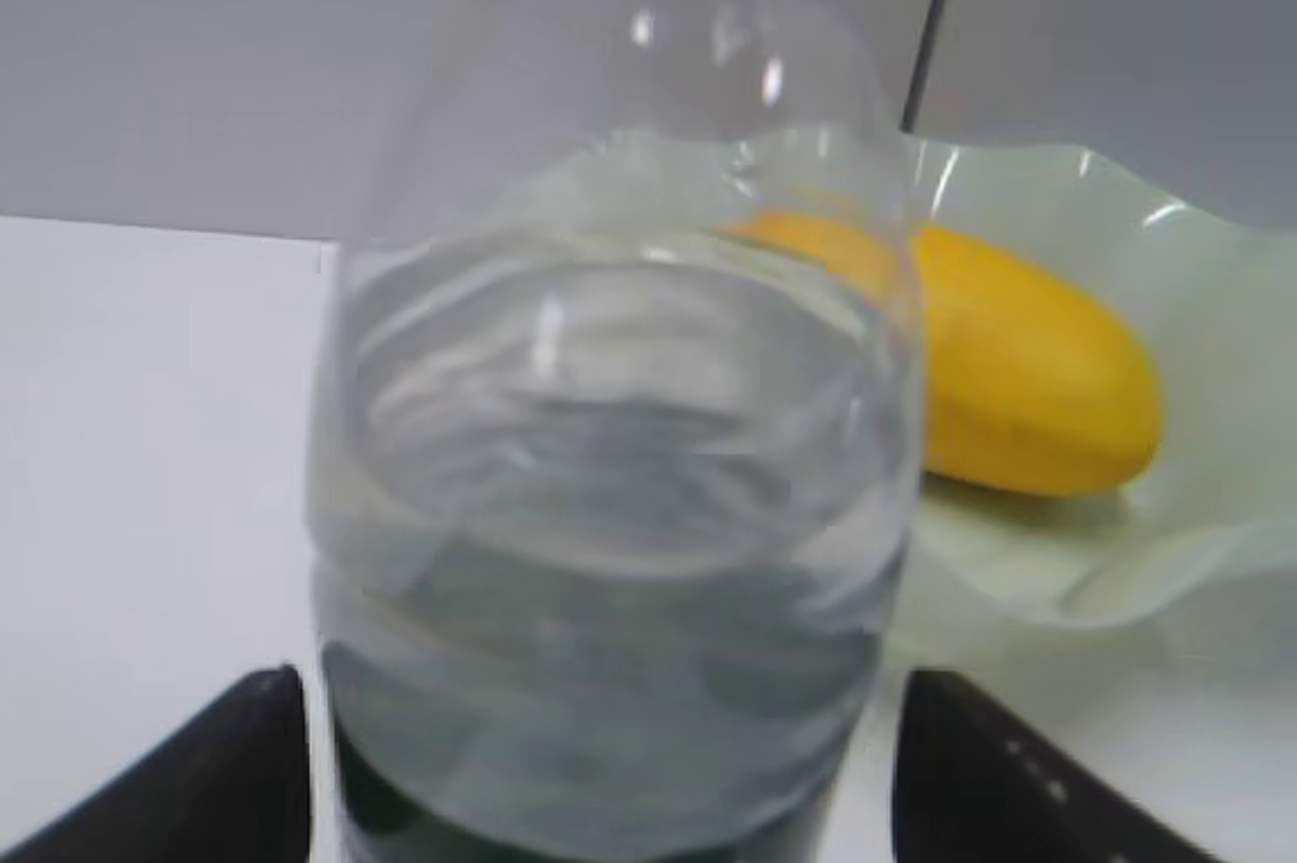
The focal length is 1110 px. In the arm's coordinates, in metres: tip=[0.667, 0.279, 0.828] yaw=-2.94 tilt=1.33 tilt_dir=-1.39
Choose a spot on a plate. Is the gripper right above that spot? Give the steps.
Plate: at (1207, 245)
Spot straight below the gripper: below the image
Gap right in the image ≈ 0.168 m
Gap up in the image ≈ 0.201 m
Image right, in the arm's axes = (cos(yaw), sin(yaw)) = (cos(-2.94), sin(-2.94)) = (-0.980, -0.200)
Image up, in the arm's axes = (-sin(yaw), cos(yaw)) = (0.200, -0.980)
Move = gap right * image right + gap up * image up = 0.168 * (-0.980, -0.200) + 0.201 * (0.200, -0.980) = (-0.124, -0.231) m
Target = tip + move = (0.667, 0.279) + (-0.124, -0.231) = (0.543, 0.048) m
Distance to move = sqrt((-0.124)^2 + (-0.231)^2) = 0.262 m
Lined up (within 0.02 m)? 0.262 >= 0.02, so no
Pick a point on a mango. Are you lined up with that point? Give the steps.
Mango: at (1026, 380)
Spot straight below the gripper: below the image
Gap right in the image ≈ 0.102 m
Gap up in the image ≈ 0.137 m
Image right, in the arm's axes = (cos(yaw), sin(yaw)) = (cos(-2.94), sin(-2.94)) = (-0.980, -0.200)
Image up, in the arm's axes = (-sin(yaw), cos(yaw)) = (0.200, -0.980)
Move = gap right * image right + gap up * image up = 0.102 * (-0.980, -0.200) + 0.137 * (0.200, -0.980) = (-0.073, -0.155) m
Target = tip + move = (0.667, 0.279) + (-0.073, -0.155) = (0.594, 0.124) m
Distance to move = sqrt((-0.073)^2 + (-0.155)^2) = 0.171 m
Lined up (within 0.02 m)? 0.171 >= 0.02, so no
